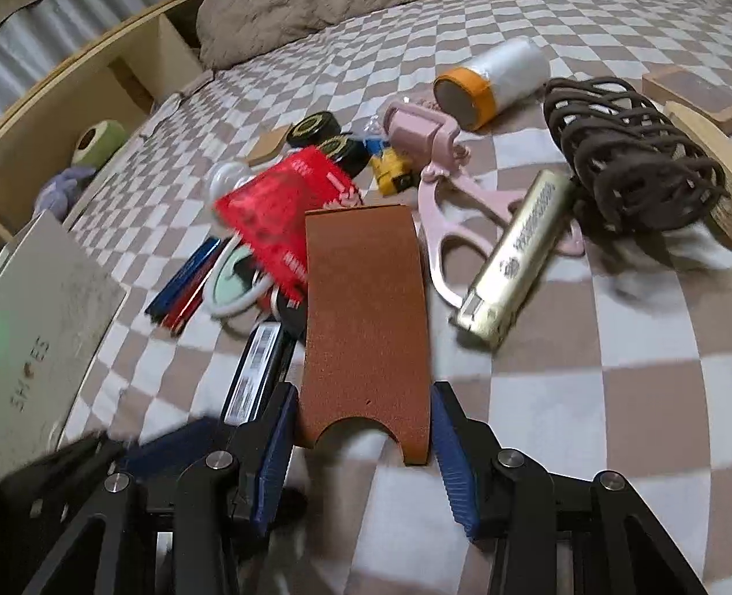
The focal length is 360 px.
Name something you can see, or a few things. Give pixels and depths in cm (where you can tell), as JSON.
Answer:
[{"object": "red packet", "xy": [286, 205], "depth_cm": 16.0}, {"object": "gold lighter", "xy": [519, 257], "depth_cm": 12.3}, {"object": "flat brown leather sleeve", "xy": [366, 326], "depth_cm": 12.6}, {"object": "tape roll", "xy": [314, 129], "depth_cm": 27.7}, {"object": "white shoe box", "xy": [46, 309]}]

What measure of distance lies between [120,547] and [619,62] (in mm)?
387

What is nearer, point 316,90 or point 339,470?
point 339,470

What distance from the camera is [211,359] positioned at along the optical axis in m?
0.183

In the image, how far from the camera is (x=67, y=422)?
210mm

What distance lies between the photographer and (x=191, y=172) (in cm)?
39.1

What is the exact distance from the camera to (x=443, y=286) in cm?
13.9

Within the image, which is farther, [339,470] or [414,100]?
[414,100]

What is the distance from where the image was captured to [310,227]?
14.2 cm

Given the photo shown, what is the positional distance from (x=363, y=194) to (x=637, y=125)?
0.157 m

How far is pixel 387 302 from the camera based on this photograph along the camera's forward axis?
0.130 m

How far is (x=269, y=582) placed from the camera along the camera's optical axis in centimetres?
9.8

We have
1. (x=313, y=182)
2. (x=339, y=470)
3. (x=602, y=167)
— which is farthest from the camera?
(x=313, y=182)

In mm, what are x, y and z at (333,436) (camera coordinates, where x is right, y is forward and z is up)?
(-12, 126, -52)

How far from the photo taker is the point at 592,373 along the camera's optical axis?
9.8 centimetres

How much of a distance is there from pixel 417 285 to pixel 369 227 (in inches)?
1.21

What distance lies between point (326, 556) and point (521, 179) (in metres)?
0.186

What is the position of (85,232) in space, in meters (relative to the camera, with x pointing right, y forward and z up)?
(-0.482, 0.466, 0.113)
